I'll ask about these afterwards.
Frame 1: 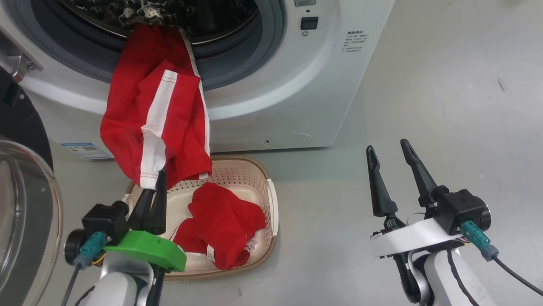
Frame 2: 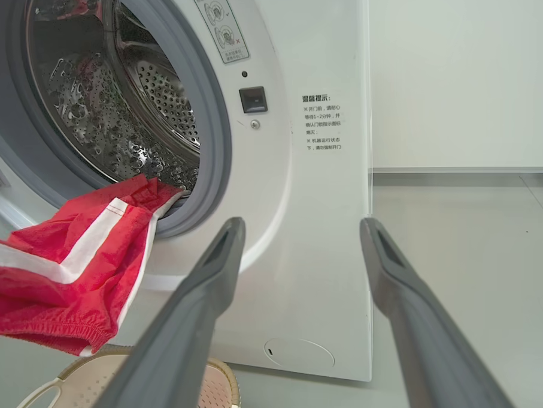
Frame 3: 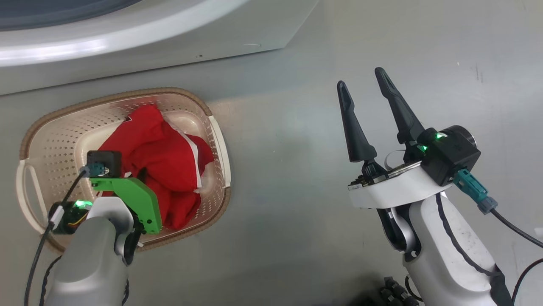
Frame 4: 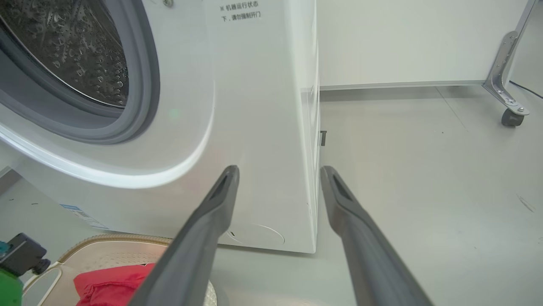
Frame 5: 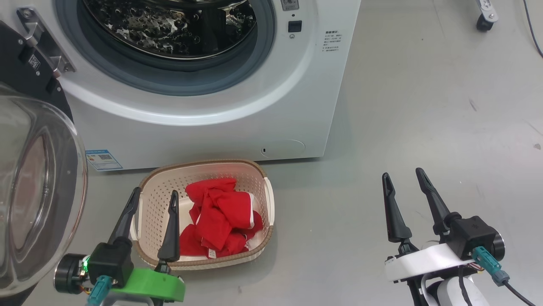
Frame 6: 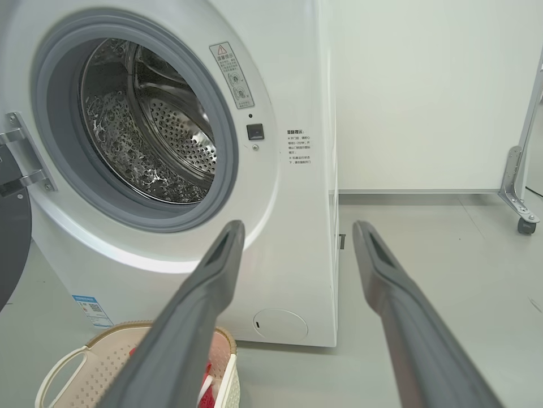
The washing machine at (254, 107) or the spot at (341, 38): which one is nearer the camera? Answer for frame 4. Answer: the washing machine at (254, 107)
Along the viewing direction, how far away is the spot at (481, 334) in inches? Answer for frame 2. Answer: 19 in
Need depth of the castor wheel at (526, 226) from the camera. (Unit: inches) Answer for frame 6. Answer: 30 in
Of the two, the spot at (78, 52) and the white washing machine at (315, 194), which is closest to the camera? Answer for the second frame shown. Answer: the white washing machine at (315, 194)
